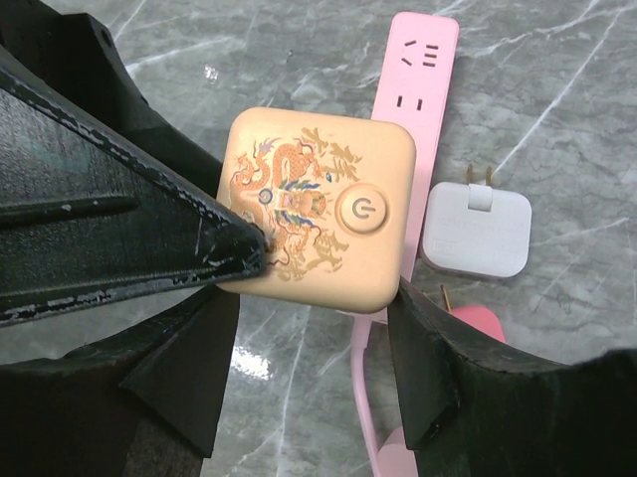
In this photo, of the point at (x=152, y=274) and the point at (x=530, y=165), the one closer to the camera is the point at (x=152, y=274).
Relative to the camera, the point at (x=592, y=322) sits at a depth of 24.5 centimeters.
The point at (x=566, y=223) appears at a camera distance of 25.6 centimeters.
In the comparison between the point at (x=129, y=413) and the point at (x=349, y=319), the closer to the camera is the point at (x=129, y=413).
